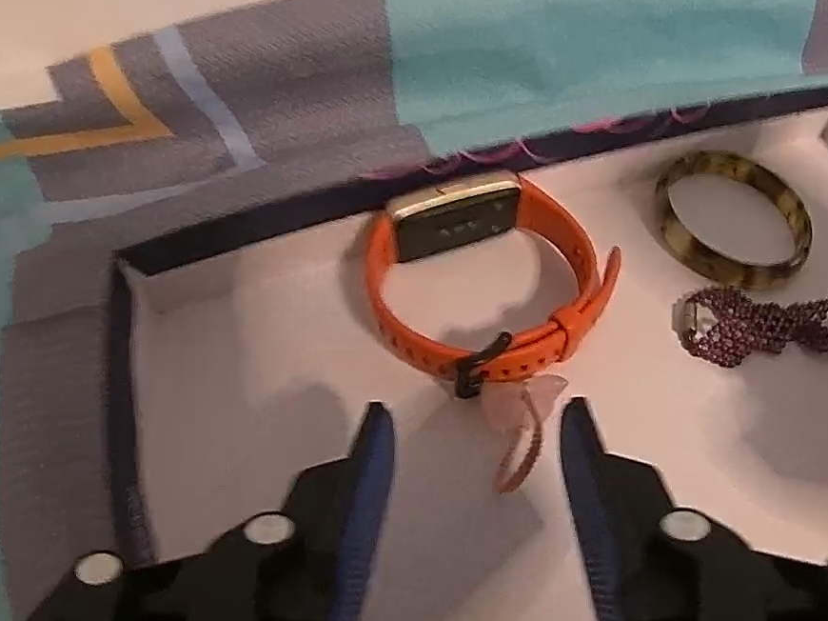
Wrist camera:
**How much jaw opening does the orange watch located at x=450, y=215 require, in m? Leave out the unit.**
0.066

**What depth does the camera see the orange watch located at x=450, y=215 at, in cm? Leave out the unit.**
17.2

